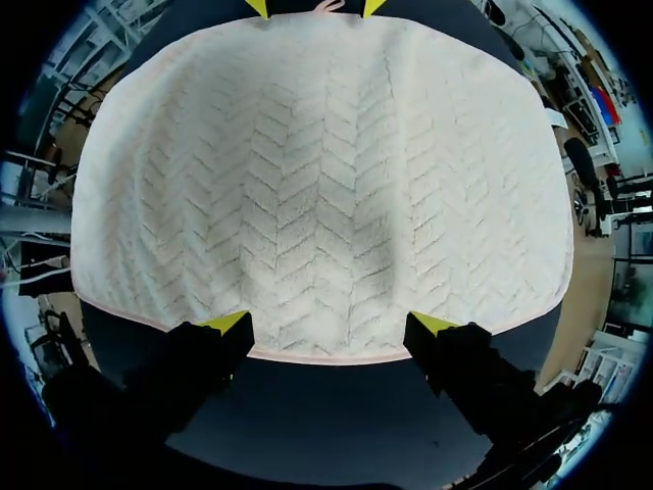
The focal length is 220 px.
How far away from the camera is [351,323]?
13.7cm

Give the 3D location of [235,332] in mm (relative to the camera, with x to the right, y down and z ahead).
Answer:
(-43, 40, 83)

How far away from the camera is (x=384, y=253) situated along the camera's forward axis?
5.47 inches

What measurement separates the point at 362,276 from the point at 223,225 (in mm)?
104

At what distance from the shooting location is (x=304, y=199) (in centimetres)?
14.1

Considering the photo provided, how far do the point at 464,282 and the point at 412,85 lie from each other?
6.87 inches

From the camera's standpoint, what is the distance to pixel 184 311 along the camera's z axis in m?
0.138

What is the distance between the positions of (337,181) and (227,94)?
138mm

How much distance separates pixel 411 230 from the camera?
14.0cm

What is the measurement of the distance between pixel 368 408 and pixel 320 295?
0.368 feet

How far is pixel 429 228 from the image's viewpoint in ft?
0.462

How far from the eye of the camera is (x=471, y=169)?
0.473 ft

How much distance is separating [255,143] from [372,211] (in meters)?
0.101

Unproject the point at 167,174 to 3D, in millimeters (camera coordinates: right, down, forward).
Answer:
(-144, -61, 142)

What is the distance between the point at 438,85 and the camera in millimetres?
147

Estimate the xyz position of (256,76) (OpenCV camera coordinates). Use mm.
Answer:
(-70, -155, 147)

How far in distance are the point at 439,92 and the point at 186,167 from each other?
23.7 cm

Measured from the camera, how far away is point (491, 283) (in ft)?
0.464
